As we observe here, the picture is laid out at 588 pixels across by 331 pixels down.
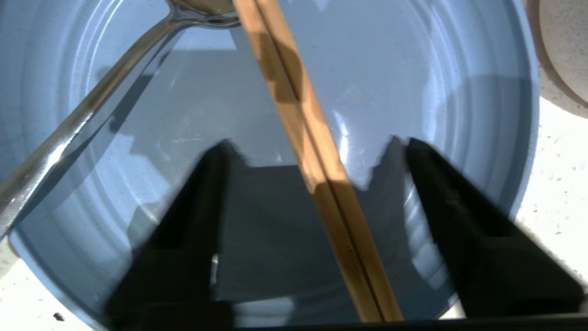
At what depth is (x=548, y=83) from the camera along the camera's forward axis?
0.433 ft

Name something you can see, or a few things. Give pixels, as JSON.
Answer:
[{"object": "light-blue plate", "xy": [437, 69]}, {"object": "metal spoon", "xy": [92, 105]}]
